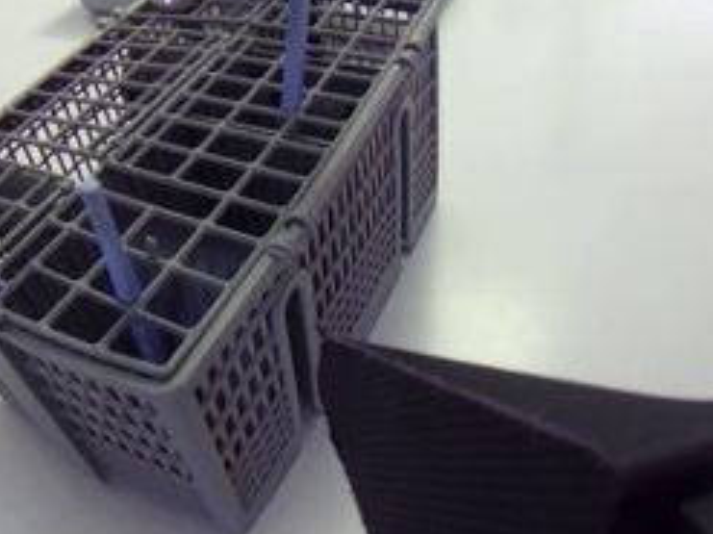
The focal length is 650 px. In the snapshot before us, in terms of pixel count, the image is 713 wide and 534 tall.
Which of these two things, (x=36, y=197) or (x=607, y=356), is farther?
(x=607, y=356)

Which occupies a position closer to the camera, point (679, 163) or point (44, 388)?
point (44, 388)

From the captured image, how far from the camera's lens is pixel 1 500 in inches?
9.54

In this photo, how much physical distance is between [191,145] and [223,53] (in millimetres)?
48

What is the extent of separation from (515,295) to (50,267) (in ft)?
0.707

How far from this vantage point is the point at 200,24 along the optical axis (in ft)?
0.885

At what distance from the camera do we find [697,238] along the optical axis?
0.326m

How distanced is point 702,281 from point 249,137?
24.5cm

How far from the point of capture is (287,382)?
0.217 meters

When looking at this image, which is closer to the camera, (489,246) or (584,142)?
(489,246)

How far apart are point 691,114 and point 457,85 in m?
0.167

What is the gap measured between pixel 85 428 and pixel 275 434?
0.066 metres

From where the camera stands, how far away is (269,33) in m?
0.261

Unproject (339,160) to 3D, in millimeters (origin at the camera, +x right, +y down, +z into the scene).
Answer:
(-5, -32, 198)

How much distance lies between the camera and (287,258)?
177 mm

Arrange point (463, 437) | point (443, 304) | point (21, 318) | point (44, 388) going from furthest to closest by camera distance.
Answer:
point (443, 304) > point (44, 388) > point (21, 318) > point (463, 437)

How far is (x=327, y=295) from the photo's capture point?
0.759 feet

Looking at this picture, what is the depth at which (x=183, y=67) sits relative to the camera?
23.9cm

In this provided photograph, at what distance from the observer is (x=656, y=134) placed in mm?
385

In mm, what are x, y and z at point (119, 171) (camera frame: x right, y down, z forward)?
(-76, -31, 200)

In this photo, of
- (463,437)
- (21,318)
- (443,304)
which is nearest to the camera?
(463,437)

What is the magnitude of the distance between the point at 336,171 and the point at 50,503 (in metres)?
0.182

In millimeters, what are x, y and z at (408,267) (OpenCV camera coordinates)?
(26, 0, 327)
